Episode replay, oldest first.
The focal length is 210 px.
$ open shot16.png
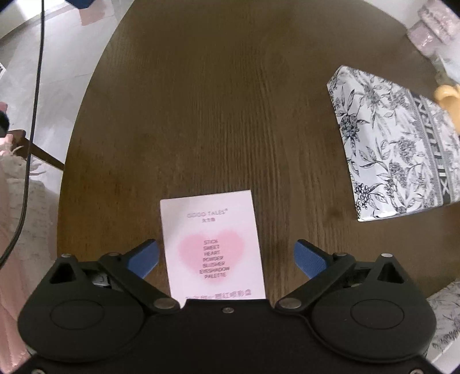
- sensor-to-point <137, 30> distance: 21.2 cm
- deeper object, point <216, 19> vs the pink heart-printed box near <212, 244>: Point <216, 19>
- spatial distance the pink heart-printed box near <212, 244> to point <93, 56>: 130.3 cm
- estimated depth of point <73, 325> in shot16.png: 3.7 cm
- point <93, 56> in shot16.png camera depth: 87.3 cm
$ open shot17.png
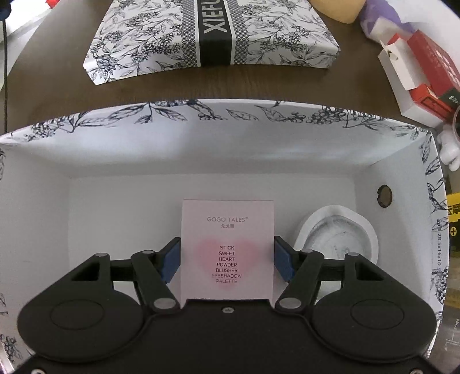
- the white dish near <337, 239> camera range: 15.6 cm
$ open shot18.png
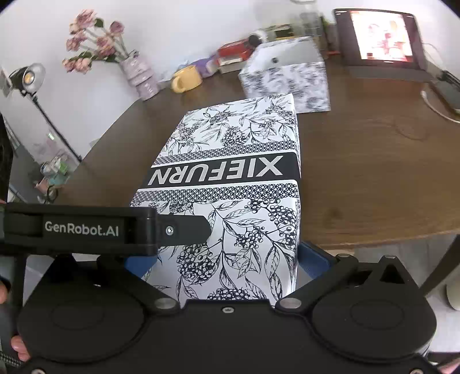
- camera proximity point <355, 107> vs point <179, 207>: Point <179, 207>
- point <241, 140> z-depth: 18.7 cm
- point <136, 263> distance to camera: 9.5 cm
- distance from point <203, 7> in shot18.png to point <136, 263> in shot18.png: 92.5 cm
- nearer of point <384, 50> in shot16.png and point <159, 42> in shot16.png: Point <159, 42> in shot16.png
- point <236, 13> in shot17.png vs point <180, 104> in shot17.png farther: Point <236, 13> in shot17.png
